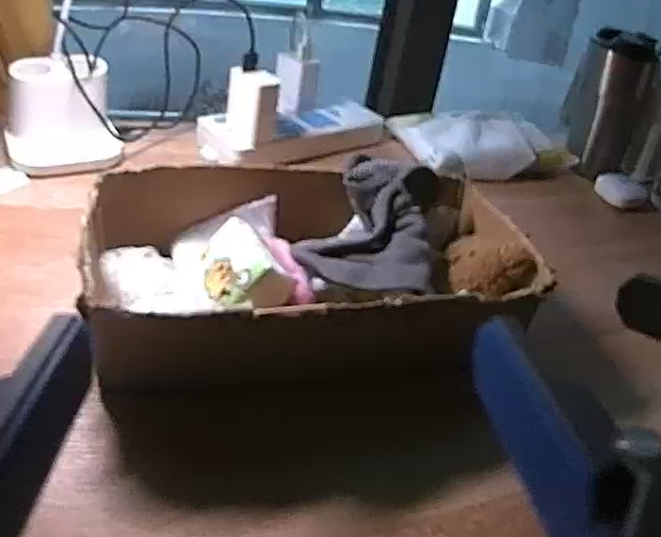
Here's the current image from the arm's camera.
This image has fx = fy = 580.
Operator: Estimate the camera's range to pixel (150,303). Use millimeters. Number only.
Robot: 289
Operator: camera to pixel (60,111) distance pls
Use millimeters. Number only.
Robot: 442
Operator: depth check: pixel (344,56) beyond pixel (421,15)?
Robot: yes
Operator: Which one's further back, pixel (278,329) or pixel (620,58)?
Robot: pixel (620,58)
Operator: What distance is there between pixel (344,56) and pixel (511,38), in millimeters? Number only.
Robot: 1713
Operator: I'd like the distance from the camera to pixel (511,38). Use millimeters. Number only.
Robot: 2167
